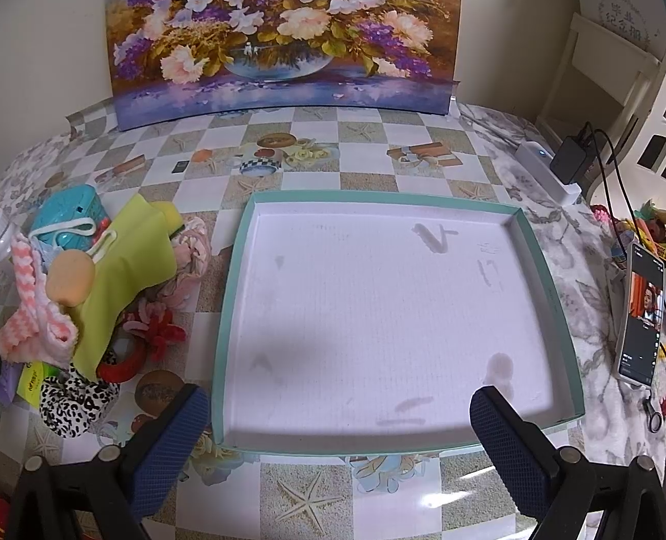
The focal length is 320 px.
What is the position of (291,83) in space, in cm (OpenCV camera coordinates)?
(-6.6, -30.0, 43.9)

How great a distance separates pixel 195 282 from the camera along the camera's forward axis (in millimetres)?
260

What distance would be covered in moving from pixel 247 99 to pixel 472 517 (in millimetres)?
601

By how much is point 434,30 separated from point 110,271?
0.535 m

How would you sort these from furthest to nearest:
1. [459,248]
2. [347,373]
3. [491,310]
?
[459,248], [491,310], [347,373]

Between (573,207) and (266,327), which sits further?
(573,207)

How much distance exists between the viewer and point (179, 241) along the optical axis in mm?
271

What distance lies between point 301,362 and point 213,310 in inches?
3.67

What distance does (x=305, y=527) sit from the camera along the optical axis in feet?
0.543

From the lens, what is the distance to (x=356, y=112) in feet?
1.498

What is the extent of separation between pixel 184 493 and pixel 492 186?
0.470 meters

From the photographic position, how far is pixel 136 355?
0.215 m

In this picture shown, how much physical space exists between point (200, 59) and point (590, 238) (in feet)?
2.135

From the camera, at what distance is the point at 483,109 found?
0.505 meters

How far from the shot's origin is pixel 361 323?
25.6 centimetres

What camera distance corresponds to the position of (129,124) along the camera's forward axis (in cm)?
45.1

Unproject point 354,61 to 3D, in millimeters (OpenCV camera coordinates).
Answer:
(32, -330, 416)

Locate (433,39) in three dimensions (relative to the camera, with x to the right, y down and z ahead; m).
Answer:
(0.156, -0.371, 0.385)

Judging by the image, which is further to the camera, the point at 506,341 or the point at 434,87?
the point at 434,87

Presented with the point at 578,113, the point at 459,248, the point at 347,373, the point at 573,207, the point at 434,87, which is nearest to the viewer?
the point at 347,373

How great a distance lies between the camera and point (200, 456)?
0.631ft

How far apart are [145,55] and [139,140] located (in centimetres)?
15.8

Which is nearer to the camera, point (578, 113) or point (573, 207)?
point (573, 207)
